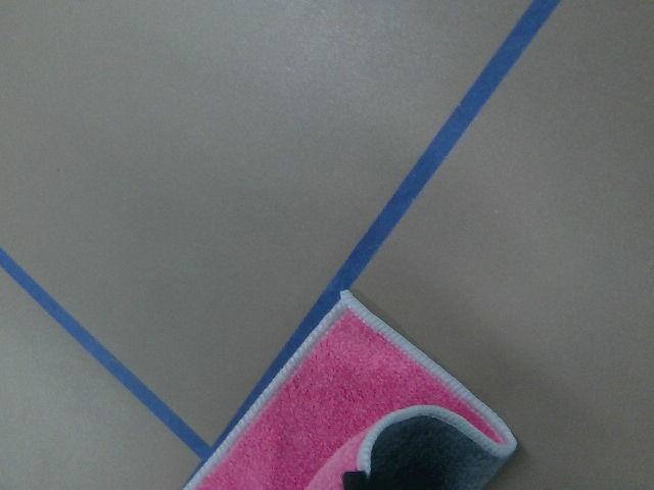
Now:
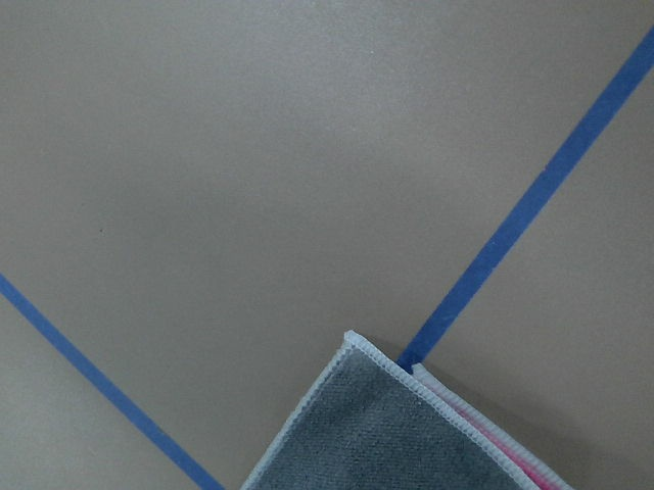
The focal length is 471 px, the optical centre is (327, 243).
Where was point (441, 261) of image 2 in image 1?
[367, 194]
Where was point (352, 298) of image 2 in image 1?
[286, 231]
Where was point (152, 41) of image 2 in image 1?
out of view
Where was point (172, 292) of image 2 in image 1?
[123, 231]
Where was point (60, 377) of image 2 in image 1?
[24, 314]
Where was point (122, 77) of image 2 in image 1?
[75, 26]
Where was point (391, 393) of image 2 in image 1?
[321, 318]
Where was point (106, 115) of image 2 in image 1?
[62, 64]
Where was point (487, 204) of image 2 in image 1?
[408, 139]
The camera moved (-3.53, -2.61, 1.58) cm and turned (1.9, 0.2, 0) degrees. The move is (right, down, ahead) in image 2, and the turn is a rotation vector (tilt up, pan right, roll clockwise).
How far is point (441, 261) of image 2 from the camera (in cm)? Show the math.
Match in image 1: (367, 194)
Lens distortion: small
Without the rotation = (367, 194) rotated by (-1.9, -0.2, 0) degrees = (365, 210)
Disparity in x = 365 - 441 = -76 px
Pixels from centre = 365 - 327 = 38 px
Depth = (focal length * move right - pixels from centre * move ahead) / disparity = (471 * (-3.53) - 38 * 1.58) / (-76) = (-1662.63 - 60.04) / (-76) = -1722.67 / (-76) = 22.7 cm
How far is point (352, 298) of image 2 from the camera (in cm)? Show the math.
Match in image 1: (286, 231)
Lens distortion: small
Without the rotation = (286, 231) rotated by (-1.9, -0.2, 0) degrees = (284, 247)
Disparity in x = 284 - 352 = -68 px
Pixels from centre = 284 - 327 = -43 px
Depth = (focal length * move right - pixels from centre * move ahead) / disparity = (471 * (-3.53) - (-43) * 1.58) / (-68) = (-1662.63 - (-67.94)) / (-68) = -1594.69 / (-68) = 23.5 cm
